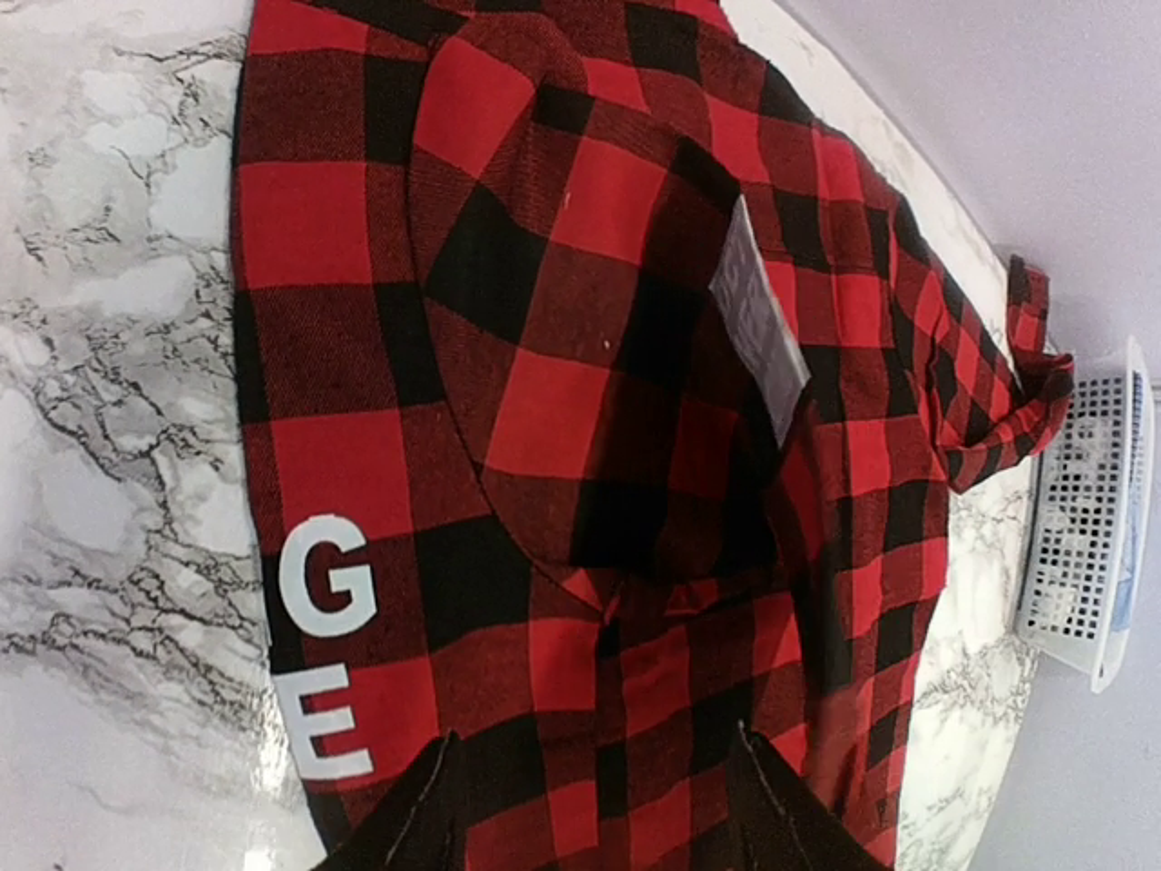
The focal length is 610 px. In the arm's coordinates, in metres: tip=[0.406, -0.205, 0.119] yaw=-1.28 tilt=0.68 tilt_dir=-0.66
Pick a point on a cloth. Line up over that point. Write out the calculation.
Cloth: at (546, 539)
Going straight down, the gripper lands at: (417, 611)
Offset right in the picture ≈ 0.046 m
Offset up in the picture ≈ 0.018 m
Picture right, in the arm's axes = (cos(yaw), sin(yaw)) = (cos(-1.28), sin(-1.28)) = (0.287, -0.958)
Picture up, in the arm's axes = (-sin(yaw), cos(yaw)) = (0.958, 0.287)
Move = offset right × picture right + offset up × picture up = 0.046 × (0.287, -0.958) + 0.018 × (0.958, 0.287) = (0.030, -0.039) m
Goal = tip + move = (0.406, -0.205) + (0.030, -0.039) = (0.436, -0.244) m
Length of the move = √(0.030² + (-0.039)²) = 0.049 m
Lined up to begin with (within 0.02 m)? 0.049 ≥ 0.02, so no
